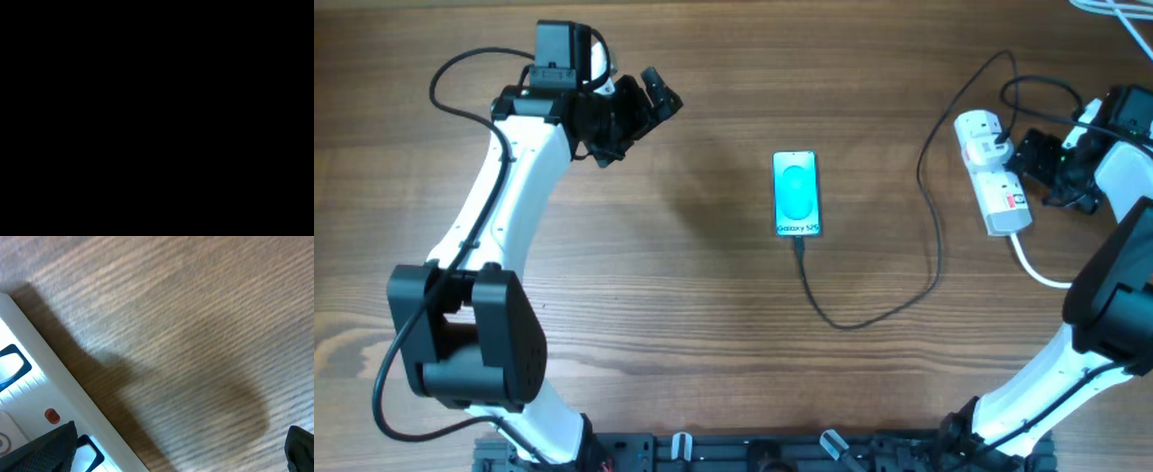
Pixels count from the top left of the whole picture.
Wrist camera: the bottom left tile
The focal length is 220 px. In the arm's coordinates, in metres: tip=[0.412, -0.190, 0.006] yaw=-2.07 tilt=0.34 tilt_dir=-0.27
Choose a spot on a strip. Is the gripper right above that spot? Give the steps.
Strip: pixel (9, 390)
Going straight down, the gripper lands at: (183, 420)
Offset right in the picture ~ -0.081 m
Offset up in the picture ~ 0.019 m
Picture right, in the arm's axes = (cos(yaw), sin(yaw)) = (cos(-2.07), sin(-2.07)) = (-0.479, -0.878)
Picture up, in the arm's axes = (-sin(yaw), cos(yaw)) = (0.878, -0.479)
Move = offset right * picture right + offset up * picture up = -0.081 * (-0.479, -0.878) + 0.019 * (0.878, -0.479) = (0.055, 0.062) m
Target = tip + move = (0.412, -0.190) + (0.055, 0.062) = (0.467, -0.128) m
Distance to move = sqrt(0.055**2 + 0.062**2) = 0.083 m
Lined up (within 0.02 m)? 0.083 >= 0.02, so no
